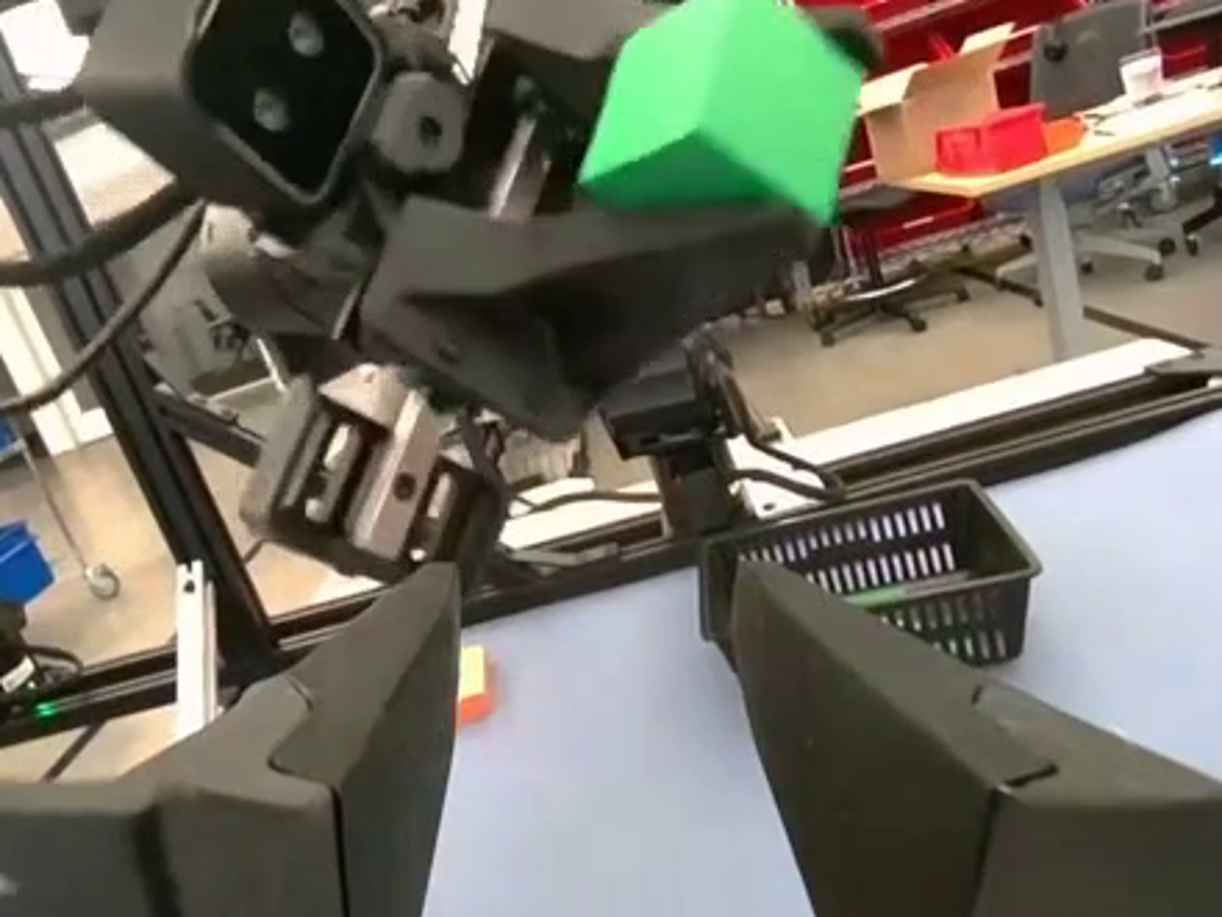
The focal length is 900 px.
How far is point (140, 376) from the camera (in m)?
0.60
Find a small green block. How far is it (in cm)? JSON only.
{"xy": [731, 101], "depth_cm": 12.9}
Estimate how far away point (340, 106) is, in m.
0.19
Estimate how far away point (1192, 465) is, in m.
0.50
